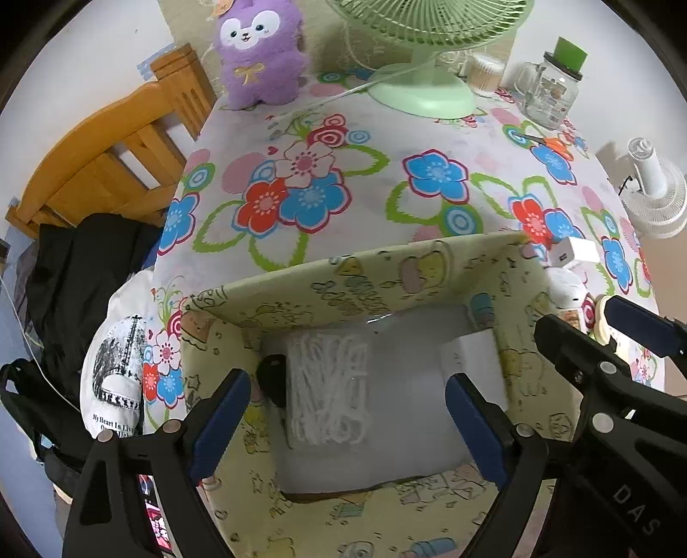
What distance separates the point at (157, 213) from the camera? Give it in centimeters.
59.1 centimeters
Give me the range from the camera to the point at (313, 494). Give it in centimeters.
16.3 centimeters
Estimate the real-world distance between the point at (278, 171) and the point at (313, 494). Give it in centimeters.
31.7 centimeters
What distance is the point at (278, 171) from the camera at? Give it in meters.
0.264 meters
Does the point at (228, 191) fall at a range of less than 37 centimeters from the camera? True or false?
true
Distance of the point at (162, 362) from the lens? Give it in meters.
0.210 meters
